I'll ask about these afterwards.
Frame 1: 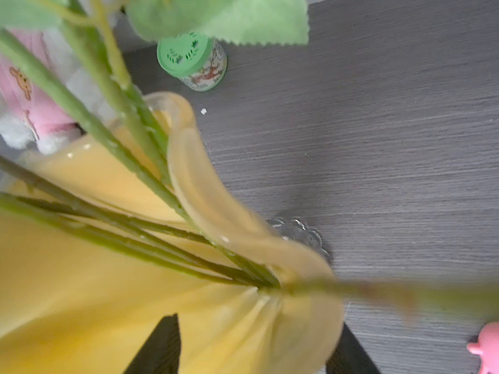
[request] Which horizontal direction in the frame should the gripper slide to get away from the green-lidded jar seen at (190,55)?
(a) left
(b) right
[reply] b
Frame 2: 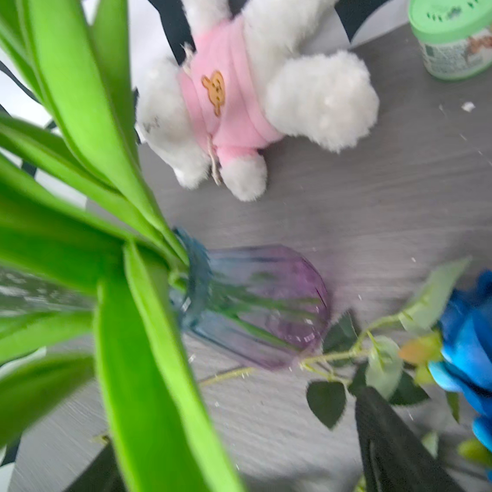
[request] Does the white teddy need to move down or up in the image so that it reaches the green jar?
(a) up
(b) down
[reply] a
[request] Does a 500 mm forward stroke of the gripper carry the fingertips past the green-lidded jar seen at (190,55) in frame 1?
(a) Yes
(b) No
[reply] a
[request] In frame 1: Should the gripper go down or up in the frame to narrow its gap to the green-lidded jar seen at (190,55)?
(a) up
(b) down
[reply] a
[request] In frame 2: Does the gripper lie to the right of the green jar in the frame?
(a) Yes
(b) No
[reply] b
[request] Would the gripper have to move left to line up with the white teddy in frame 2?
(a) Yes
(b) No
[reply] a
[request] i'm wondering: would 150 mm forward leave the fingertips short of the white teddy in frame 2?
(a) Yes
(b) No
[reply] a
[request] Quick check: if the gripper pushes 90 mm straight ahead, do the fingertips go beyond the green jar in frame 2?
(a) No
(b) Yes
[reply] a
